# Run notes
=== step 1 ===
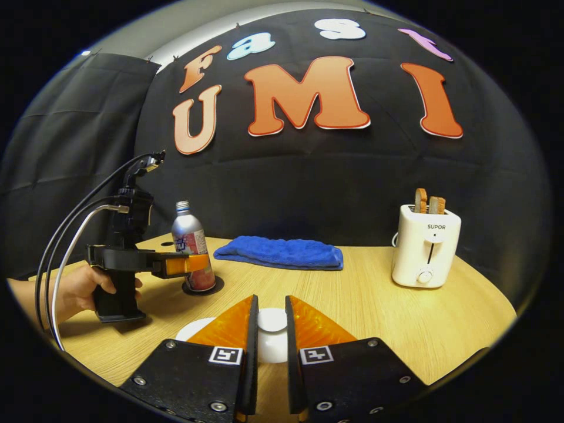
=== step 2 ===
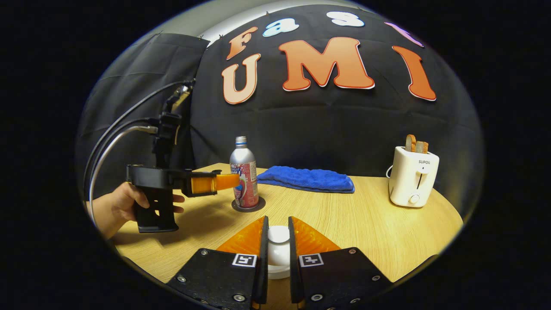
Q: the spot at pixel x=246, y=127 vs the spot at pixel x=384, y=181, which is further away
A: the spot at pixel x=246, y=127
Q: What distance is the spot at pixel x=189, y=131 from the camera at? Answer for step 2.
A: 970 mm
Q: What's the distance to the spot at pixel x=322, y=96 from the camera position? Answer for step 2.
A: 466 mm
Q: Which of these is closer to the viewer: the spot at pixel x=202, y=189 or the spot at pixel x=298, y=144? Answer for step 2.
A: the spot at pixel x=202, y=189
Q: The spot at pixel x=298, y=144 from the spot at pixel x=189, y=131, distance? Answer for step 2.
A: 937 mm
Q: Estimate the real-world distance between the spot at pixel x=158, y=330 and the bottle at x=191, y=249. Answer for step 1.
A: 179 mm
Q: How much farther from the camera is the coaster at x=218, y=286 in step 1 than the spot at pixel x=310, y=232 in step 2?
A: 251 mm
